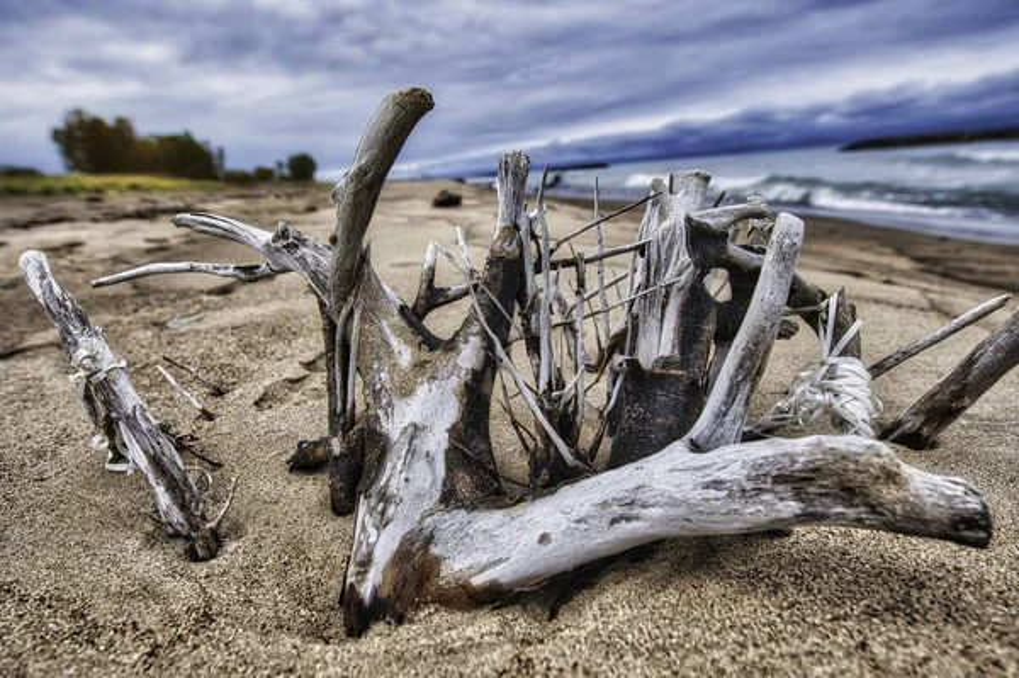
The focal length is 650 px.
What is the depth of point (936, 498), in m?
0.577
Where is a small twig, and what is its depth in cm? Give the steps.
Location: (192, 269)
Endpoints: (92, 281), (287, 271)
Size in the image = sqrt((287 - 92)**2 + (281 - 271)**2) = 195 px
Actual size ~ 29.4 cm
Distance = focal length * actual size / size in the image = 650 * 29.4 / 195 = 98.0 cm
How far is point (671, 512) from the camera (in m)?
0.659
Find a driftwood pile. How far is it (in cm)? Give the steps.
Location: (552, 395)
Endpoints: (77, 367), (987, 388)
Size in the image = sqrt((987 - 77)**2 + (388 - 367)**2) = 910 px
Actual size ~ 118.1 cm
Distance = focal length * actual size / size in the image = 650 * 118.1 / 910 = 84.4 cm
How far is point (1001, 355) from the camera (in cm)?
89.1
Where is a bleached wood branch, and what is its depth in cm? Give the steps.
Location: (703, 508)
Endpoints: (433, 544), (968, 483)
Size in the image = sqrt((968 - 433)**2 + (544 - 483)**2) = 538 px
Actual size ~ 54.6 cm
Distance = focal length * actual size / size in the image = 650 * 54.6 / 538 = 66.0 cm
